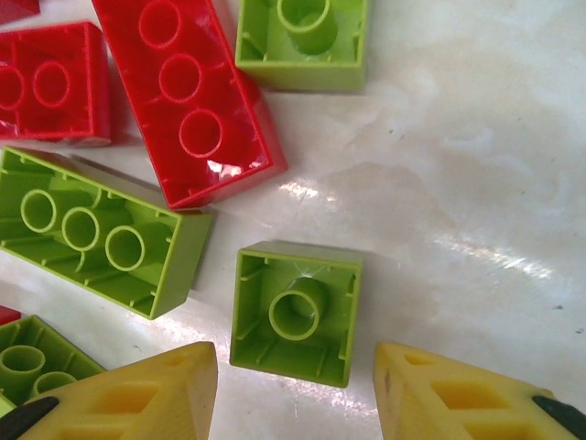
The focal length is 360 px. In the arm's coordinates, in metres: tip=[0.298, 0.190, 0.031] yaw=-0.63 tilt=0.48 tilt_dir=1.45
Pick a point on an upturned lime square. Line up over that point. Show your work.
Upturned lime square: pixel (296, 313)
Spot straight below the gripper: (297, 356)
Gap right in the picture: about -0.003 m
Gap up in the picture: about 0.009 m
Picture right, in the arm's axes = (cos(yaw), sin(yaw)) = (cos(-0.63), sin(-0.63)) = (0.808, -0.589)
Picture up, in the arm's axes = (-sin(yaw), cos(yaw)) = (0.589, 0.808)
Move = gap right * picture right + gap up * picture up = -0.003 * (0.808, -0.589) + 0.009 * (0.589, 0.808) = (0.003, 0.009) m
New position = tip + move = (0.298, 0.190) + (0.003, 0.009) = (0.301, 0.199) m
Distance to move = sqrt(0.003^2 + 0.009^2) = 0.009 m
Lined up before the move (within 0.02 m)? 0.009 < 0.02, so yes
